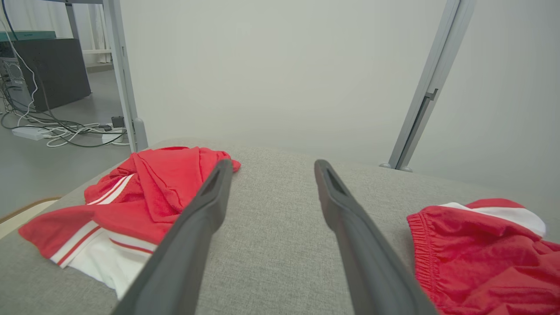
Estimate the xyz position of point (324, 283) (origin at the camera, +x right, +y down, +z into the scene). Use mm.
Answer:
(44, 128, 205)

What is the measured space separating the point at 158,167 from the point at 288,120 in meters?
0.519

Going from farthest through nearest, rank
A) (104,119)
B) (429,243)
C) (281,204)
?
1. (104,119)
2. (281,204)
3. (429,243)

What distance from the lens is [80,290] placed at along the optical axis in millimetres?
180

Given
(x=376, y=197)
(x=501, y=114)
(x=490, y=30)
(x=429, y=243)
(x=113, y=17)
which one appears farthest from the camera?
(x=113, y=17)

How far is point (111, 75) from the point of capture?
8.078 feet

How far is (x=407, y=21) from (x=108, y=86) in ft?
8.421

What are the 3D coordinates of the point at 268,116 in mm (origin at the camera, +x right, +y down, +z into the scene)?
(-39, -121, 744)

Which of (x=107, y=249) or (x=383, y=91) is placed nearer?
(x=107, y=249)

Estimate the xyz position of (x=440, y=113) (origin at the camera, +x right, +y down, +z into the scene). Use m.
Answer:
(0.483, -0.113, 0.630)

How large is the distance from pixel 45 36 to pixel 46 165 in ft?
3.475

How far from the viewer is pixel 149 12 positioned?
671 mm

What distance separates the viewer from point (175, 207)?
0.222m

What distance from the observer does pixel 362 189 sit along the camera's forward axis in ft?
1.154

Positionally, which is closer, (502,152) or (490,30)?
(490,30)

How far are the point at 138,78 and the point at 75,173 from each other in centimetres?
52.9

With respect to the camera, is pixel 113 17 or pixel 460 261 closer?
pixel 460 261

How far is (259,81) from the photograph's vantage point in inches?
27.47

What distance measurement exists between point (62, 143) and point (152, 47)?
87.4 centimetres

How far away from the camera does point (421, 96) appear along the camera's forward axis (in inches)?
24.56

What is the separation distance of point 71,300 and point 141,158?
169 millimetres

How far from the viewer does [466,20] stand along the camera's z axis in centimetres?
52.4

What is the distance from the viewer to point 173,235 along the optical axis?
6.6cm
